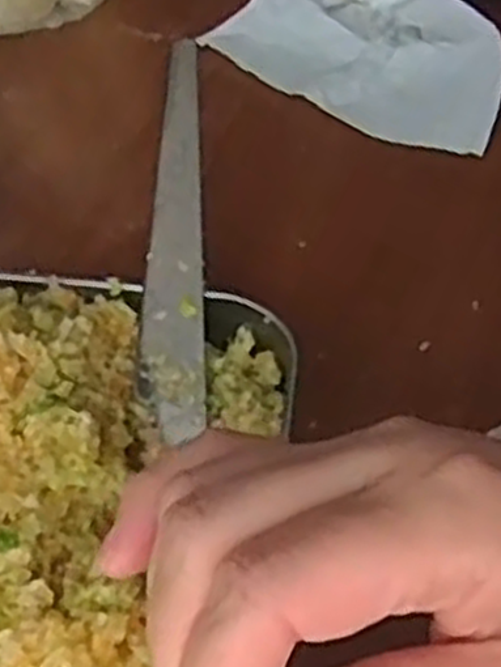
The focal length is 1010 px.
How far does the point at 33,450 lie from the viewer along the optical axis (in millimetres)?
283

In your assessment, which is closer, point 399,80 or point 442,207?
point 442,207

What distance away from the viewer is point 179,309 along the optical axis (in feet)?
1.091

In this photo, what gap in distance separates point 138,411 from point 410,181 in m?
0.185

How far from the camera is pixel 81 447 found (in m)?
0.282

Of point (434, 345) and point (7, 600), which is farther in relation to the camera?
point (434, 345)

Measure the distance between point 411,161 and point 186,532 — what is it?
28.9 cm

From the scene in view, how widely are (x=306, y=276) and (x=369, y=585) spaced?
0.236 m

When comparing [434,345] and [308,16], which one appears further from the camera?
[308,16]

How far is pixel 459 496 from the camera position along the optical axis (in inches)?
7.46

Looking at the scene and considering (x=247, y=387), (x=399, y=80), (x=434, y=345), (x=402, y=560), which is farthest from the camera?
(x=399, y=80)

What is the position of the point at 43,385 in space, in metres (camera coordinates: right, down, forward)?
(-0.060, 0.015, 0.294)

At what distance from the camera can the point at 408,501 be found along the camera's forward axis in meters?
0.191

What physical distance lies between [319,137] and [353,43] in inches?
2.79

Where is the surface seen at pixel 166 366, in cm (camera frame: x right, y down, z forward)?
(-2.7, 1.1, 32.3)

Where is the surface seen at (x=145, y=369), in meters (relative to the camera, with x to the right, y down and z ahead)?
(-0.034, 0.011, 0.326)

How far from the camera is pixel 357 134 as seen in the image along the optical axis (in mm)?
460

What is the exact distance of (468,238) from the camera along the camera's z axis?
416mm

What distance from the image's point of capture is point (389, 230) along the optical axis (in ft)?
1.379

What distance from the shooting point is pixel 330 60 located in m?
0.498

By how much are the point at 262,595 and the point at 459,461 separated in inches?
1.81

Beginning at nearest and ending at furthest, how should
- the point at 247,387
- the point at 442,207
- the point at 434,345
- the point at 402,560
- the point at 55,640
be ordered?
the point at 402,560, the point at 55,640, the point at 247,387, the point at 434,345, the point at 442,207
